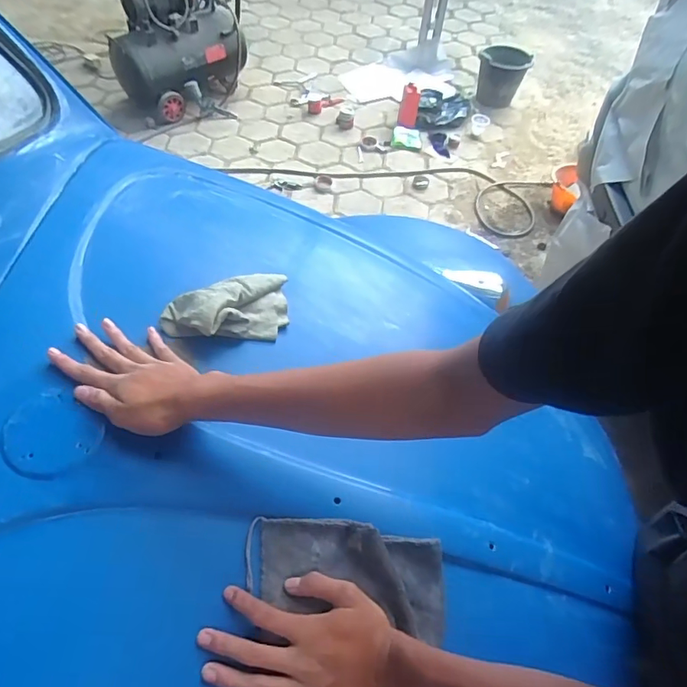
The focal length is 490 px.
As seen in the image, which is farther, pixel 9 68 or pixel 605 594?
pixel 9 68

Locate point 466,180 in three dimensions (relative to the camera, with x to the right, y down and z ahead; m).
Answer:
(0.534, -0.711, 2.147)

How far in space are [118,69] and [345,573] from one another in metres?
2.400

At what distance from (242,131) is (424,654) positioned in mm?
2379

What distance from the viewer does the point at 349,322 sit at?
2.177 feet

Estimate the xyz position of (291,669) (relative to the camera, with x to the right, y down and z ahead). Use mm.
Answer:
(-42, 265, 401)

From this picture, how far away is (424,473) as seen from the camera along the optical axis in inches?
22.23

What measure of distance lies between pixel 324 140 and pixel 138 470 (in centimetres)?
214.1

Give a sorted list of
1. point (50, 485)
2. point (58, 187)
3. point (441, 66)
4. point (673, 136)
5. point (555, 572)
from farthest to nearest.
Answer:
point (441, 66) → point (673, 136) → point (58, 187) → point (555, 572) → point (50, 485)

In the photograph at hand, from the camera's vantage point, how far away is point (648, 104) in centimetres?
115.1

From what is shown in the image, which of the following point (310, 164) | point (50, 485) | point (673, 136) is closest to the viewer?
point (50, 485)

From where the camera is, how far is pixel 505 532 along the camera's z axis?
56.1 cm

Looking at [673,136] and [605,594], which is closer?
[605,594]

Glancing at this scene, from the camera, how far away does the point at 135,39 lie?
6.747 ft

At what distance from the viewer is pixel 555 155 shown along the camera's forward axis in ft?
7.477

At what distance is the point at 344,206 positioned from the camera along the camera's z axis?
2.079 meters

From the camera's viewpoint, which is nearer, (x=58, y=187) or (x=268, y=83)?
(x=58, y=187)

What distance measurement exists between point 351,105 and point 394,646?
2514 millimetres

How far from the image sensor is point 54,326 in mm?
539

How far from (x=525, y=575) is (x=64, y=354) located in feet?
1.803

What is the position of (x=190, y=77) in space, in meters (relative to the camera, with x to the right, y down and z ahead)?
(-0.710, -1.230, 2.282)

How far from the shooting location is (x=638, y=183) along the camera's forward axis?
3.999ft

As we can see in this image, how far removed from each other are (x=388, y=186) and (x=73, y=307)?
175.8 cm
